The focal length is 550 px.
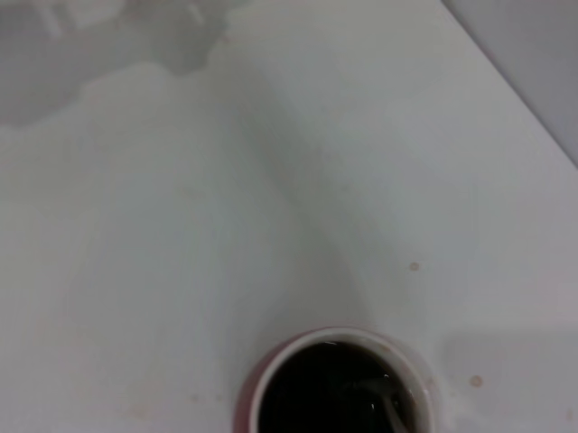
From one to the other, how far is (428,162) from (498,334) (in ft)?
0.399

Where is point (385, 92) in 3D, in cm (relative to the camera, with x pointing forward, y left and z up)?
(39.9, -6.5, 9.1)

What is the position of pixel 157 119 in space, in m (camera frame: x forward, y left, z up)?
(0.370, 0.093, 0.066)

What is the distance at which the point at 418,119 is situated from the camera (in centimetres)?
39.3

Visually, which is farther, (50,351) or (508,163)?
(508,163)

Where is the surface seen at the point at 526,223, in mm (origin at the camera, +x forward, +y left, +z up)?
(370, -156, -4)

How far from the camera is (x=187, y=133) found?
36.8 centimetres

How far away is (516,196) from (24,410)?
1.077 ft

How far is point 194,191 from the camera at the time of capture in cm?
35.2

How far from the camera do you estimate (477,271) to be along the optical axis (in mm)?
353

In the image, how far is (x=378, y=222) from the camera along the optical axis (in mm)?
358

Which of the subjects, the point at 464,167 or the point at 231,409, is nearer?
the point at 231,409

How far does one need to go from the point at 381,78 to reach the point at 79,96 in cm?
21.2

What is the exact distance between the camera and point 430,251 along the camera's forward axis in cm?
35.5

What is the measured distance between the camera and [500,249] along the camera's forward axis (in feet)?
1.183

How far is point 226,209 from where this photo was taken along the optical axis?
0.350 m

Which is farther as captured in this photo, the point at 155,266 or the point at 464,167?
the point at 464,167

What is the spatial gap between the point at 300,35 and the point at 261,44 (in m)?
0.031

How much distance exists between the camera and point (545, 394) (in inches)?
12.90

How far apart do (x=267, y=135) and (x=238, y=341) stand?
0.141 meters

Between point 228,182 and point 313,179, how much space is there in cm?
5.7
